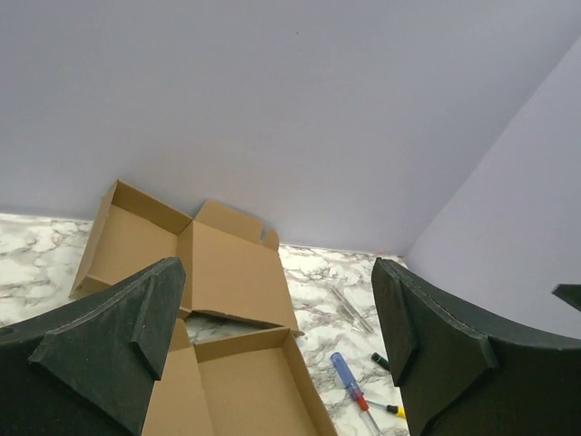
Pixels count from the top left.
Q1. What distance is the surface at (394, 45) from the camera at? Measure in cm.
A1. approx. 69.7 centimeters

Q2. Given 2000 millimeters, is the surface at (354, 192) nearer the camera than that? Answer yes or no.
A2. yes

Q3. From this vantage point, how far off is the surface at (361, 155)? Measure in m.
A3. approx. 0.859 meters

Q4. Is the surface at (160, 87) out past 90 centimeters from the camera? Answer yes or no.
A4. no

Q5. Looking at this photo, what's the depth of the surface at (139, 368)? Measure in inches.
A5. approx. 4.2 inches

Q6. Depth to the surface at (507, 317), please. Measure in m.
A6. approx. 0.865 meters

